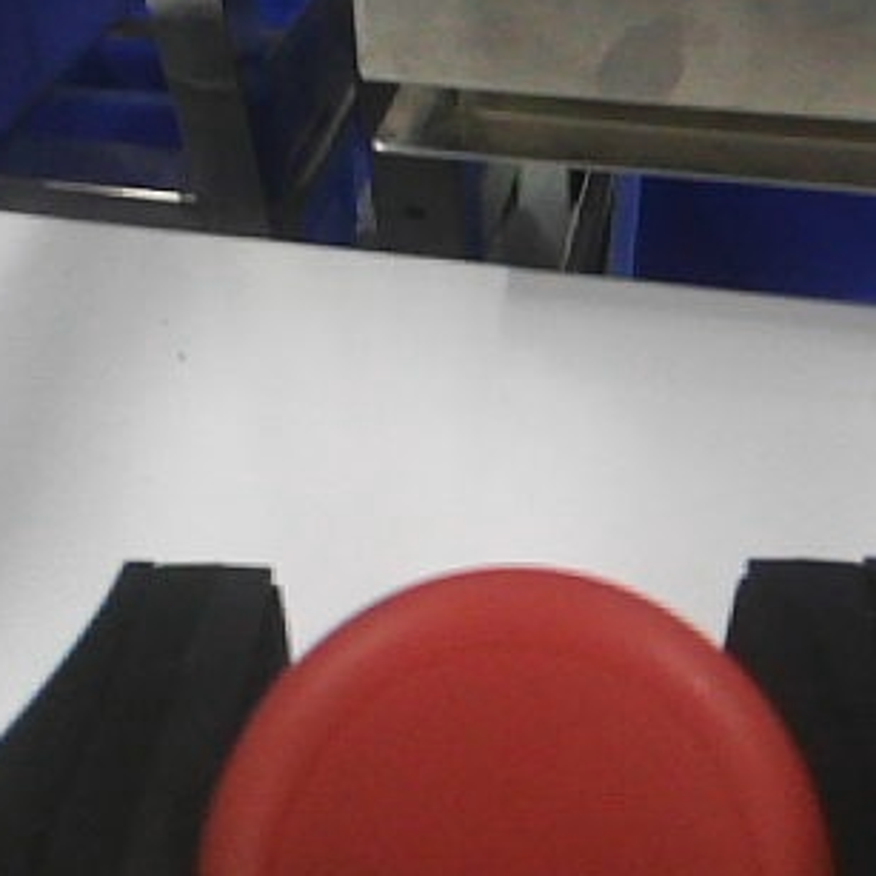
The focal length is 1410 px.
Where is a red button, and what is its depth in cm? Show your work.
Pixel: (520, 803)
Edges: (218, 794), (814, 794)
Size in the image = 814 - 218 = 596 px
Actual size ≈ 3.7 cm
Distance = focal length · actual size / size in the image = 1410 · 3.7 / 596 = 8.8 cm
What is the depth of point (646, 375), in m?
0.566
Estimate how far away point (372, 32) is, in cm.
51.0
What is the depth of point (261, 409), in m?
0.561
